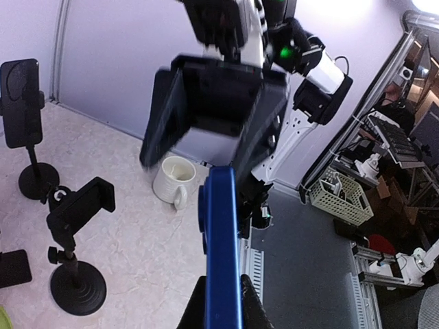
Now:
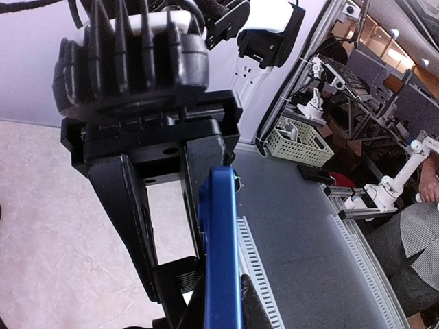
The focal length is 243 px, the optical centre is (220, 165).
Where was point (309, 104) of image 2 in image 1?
[366, 162]
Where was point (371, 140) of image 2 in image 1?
[428, 209]
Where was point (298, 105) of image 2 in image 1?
[355, 161]
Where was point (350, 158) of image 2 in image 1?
[403, 225]
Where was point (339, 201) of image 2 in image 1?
[365, 263]
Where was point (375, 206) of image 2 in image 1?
[401, 276]
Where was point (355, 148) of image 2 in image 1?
[410, 215]
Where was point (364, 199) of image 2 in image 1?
[392, 267]
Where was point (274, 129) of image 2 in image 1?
[319, 180]
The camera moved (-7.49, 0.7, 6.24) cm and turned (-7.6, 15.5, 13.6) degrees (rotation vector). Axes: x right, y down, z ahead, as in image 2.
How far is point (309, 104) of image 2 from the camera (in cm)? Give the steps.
Match in image 1: (366, 162)
Lens distortion: too large to triangulate
Estimated depth ~ 134.5 cm
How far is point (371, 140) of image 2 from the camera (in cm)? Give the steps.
Match in image 1: (428, 209)
Lens distortion: too large to triangulate
Estimated depth ~ 311.1 cm
